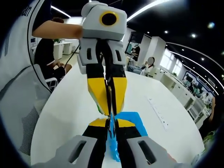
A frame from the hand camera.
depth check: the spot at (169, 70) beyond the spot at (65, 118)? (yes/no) Yes
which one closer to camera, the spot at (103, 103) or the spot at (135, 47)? The spot at (103, 103)
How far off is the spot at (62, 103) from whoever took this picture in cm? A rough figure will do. 26 cm
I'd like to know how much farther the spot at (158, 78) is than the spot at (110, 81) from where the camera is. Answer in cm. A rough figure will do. 269 cm
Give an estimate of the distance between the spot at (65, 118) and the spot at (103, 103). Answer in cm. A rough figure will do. 22 cm
